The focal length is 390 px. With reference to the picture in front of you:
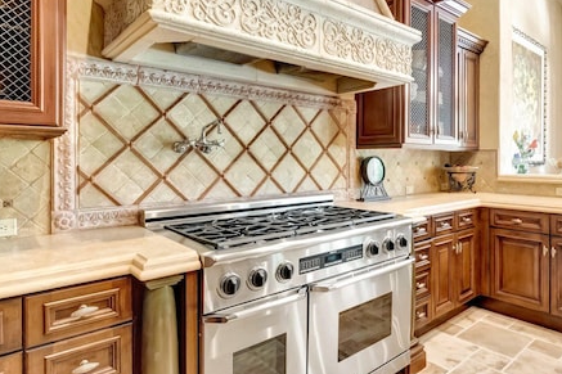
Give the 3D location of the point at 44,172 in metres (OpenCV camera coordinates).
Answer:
(-1.03, -0.07, 1.85)

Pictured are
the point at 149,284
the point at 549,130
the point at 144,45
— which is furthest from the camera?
the point at 549,130

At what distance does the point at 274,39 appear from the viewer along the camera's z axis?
5.51 ft

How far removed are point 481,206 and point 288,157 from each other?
5.53ft

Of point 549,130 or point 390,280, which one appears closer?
point 390,280

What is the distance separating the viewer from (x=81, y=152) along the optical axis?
1924 mm

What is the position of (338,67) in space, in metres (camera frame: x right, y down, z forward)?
(0.31, -0.63, 1.97)

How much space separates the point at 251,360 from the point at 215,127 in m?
1.24

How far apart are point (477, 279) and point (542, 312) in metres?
0.51

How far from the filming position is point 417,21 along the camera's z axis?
2.80 meters

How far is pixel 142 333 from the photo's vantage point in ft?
4.73

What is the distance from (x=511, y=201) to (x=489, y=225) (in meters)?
0.26

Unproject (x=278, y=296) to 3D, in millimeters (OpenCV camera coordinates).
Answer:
(-3, 450, 1627)

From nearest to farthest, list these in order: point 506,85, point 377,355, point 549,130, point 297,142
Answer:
point 377,355 < point 297,142 < point 506,85 < point 549,130

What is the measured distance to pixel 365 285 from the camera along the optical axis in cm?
195

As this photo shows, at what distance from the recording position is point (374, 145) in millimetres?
2912

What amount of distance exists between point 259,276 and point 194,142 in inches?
36.6

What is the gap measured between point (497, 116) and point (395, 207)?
1736 millimetres

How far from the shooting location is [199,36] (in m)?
1.52

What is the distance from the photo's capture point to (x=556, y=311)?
2616 millimetres

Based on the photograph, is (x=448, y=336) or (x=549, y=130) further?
(x=549, y=130)

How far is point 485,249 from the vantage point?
9.91ft

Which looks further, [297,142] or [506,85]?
[506,85]
